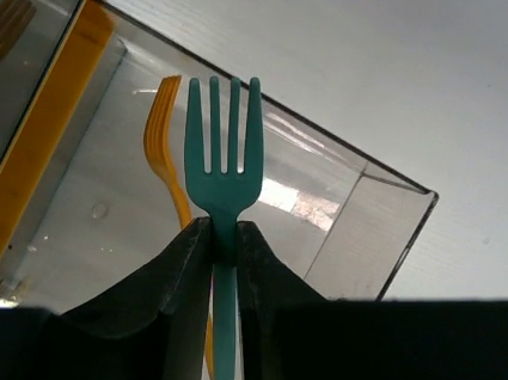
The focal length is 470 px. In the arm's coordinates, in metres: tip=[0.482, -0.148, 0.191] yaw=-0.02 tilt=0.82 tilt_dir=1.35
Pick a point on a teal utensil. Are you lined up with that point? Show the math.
Teal utensil: pixel (224, 192)
Going straight down, the gripper lands at: (224, 229)
Offset right in the picture ~ -0.003 m
Offset up in the picture ~ 0.014 m
Picture right, in the arm's axes = (cos(yaw), sin(yaw)) = (cos(-0.02), sin(-0.02)) = (1.000, -0.020)
Picture up, in the arm's axes = (-sin(yaw), cos(yaw)) = (0.020, 1.000)
Move = offset right * picture right + offset up * picture up = -0.003 * (1.000, -0.020) + 0.014 * (0.020, 1.000) = (-0.003, 0.014) m
Goal = tip + move = (0.482, -0.148) + (-0.003, 0.014) = (0.479, -0.134) m
Distance to move = sqrt((-0.003)**2 + 0.014**2) = 0.014 m
Lined up (within 0.02 m)? 0.014 < 0.02, so yes
